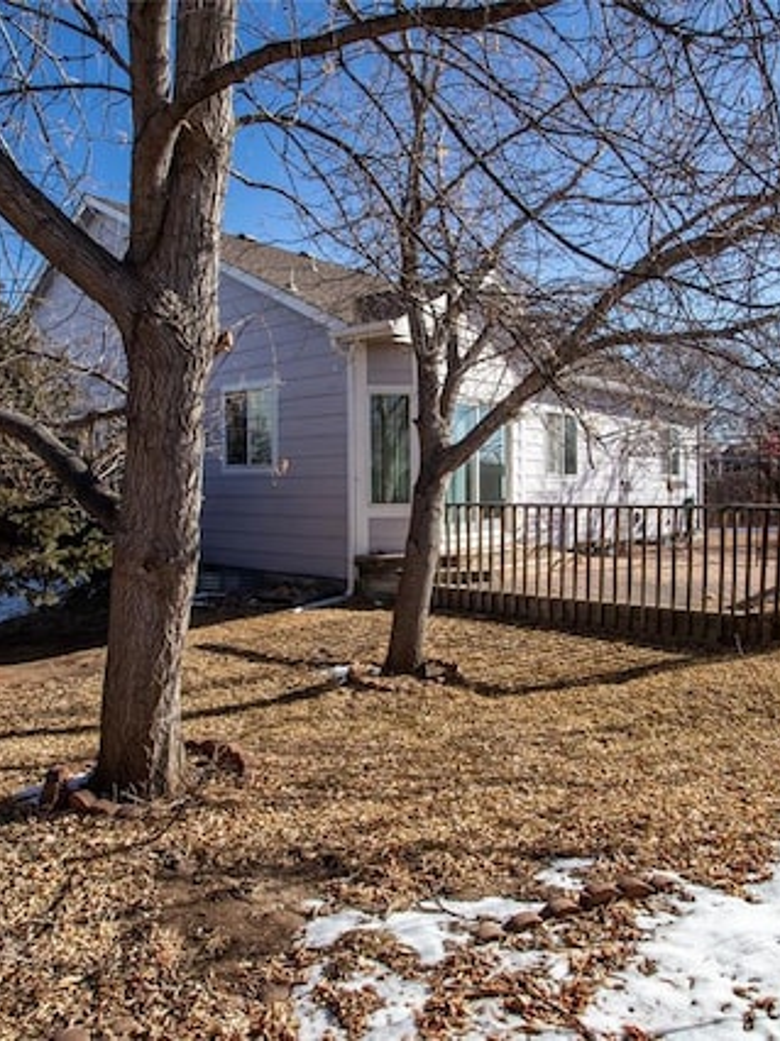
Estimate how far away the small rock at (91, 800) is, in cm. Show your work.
Edges: (69, 794), (117, 814)
Real size ≈ 23.2 cm
Size in pixels = √((117 - 69)² + (814 - 794)²) = 52 px
Focal length ≈ 800 px
Distance from the camera = focal length × real size / size in pixels = 800 × 23.2 / 52 = 356.9 cm
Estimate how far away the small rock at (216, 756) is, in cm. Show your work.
Edges: (184, 745), (248, 765)
Real size ≈ 35.3 cm
Size in pixels = √((248 - 184)² + (765 - 745)²) = 67 px
Distance from the camera = focal length × real size / size in pixels = 800 × 35.3 / 67 = 421.5 cm
